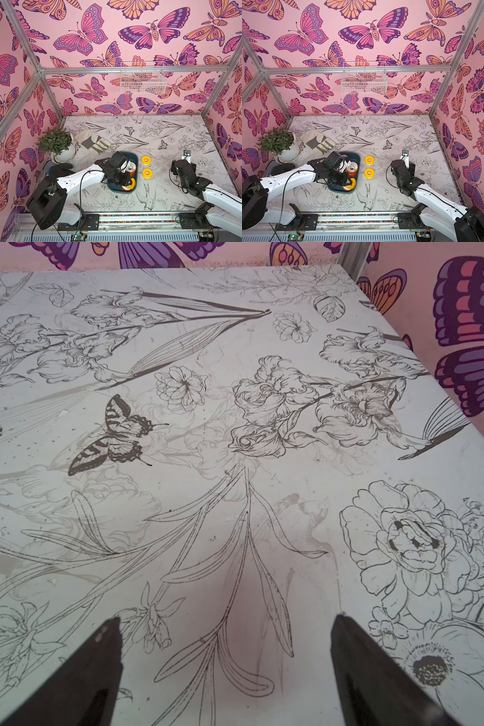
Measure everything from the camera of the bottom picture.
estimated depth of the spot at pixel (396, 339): 14.2 in
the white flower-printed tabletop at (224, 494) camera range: 8.8 in
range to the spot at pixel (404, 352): 13.8 in
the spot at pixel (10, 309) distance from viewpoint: 12.2 in
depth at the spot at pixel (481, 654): 7.4 in
